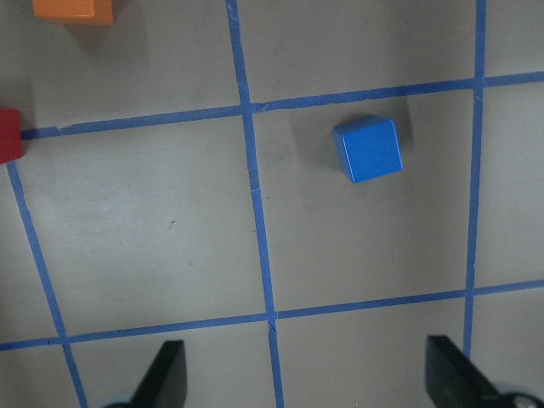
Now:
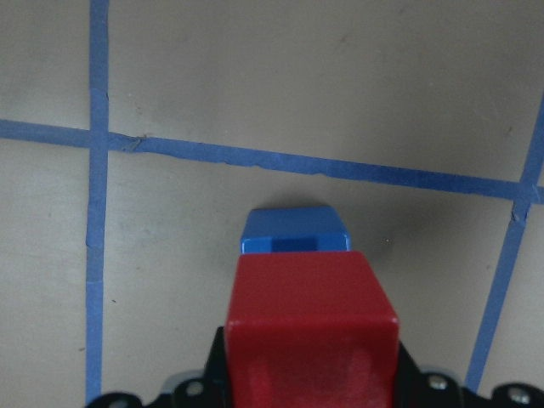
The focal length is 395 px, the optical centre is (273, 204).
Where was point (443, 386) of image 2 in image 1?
on the gripper
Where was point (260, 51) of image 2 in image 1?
[323, 40]
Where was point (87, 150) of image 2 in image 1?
[240, 116]
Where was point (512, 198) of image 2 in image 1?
[472, 87]
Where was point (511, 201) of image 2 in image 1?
[472, 89]
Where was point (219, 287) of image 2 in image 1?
[323, 176]
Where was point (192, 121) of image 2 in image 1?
[294, 87]
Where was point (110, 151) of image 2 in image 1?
[252, 114]
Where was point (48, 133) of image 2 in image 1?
[218, 111]
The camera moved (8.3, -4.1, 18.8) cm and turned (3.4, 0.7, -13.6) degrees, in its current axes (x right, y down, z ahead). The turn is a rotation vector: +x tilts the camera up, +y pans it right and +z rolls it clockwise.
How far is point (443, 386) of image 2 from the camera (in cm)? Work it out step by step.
Same point in image 1: it moves with the camera, so can't triangulate
Estimated depth ≈ 10.7 cm
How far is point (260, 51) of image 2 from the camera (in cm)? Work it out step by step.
Same point in image 1: (323, 40)
Lens distortion: small
Without the rotation = (323, 40) rotated by (-3.4, -0.7, 13.6) degrees = (351, 82)
Disparity in x = 351 - 260 = 91 px
Pixels from centre = 351 - 273 = 78 px
Depth = (focal length * move right - pixels from centre * move ahead) / disparity = (395 * 8.3 - 78 * 18.8) / 91 = (3278.5 - 1466.4) / 91 = 1812.1 / 91 = 19.9 cm
